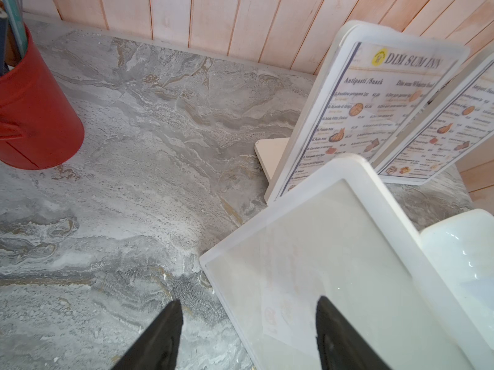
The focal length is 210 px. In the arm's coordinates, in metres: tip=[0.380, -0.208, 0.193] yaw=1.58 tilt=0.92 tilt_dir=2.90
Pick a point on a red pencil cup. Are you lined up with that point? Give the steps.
Red pencil cup: at (18, 117)
Going straight down, the gripper lands at: (203, 294)
Offset right in the picture ≈ -0.181 m
Offset up in the picture ≈ 0.136 m
Picture right, in the arm's axes = (cos(yaw), sin(yaw)) = (cos(1.58), sin(1.58)) = (-0.009, 1.000)
Picture up, in the arm's axes = (-sin(yaw), cos(yaw)) = (-1.000, -0.009)
Move = offset right · picture right + offset up · picture up = -0.181 · (-0.009, 1.000) + 0.136 · (-1.000, -0.009) = (-0.134, -0.182) m
Target = tip + move = (0.380, -0.208) + (-0.134, -0.182) = (0.246, -0.390) m
Length of the move = √((-0.134)² + (-0.182)²) = 0.226 m
Lined up (within 0.02 m)? 0.226 ≥ 0.02, so no
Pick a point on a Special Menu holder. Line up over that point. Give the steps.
Special Menu holder: at (384, 71)
Going straight down, the gripper lands at: (203, 294)
Offset right in the picture ≈ 0.126 m
Offset up in the picture ≈ 0.175 m
Picture right, in the arm's axes = (cos(yaw), sin(yaw)) = (cos(1.58), sin(1.58)) = (-0.009, 1.000)
Picture up, in the arm's axes = (-sin(yaw), cos(yaw)) = (-1.000, -0.009)
Move = offset right · picture right + offset up · picture up = 0.126 · (-0.009, 1.000) + 0.175 · (-1.000, -0.009) = (-0.176, 0.124) m
Target = tip + move = (0.380, -0.208) + (-0.176, 0.124) = (0.204, -0.084) m
Length of the move = √((-0.176)² + 0.124²) = 0.215 m
Already lined up (within 0.02 m)? 0.215 ≥ 0.02, so no
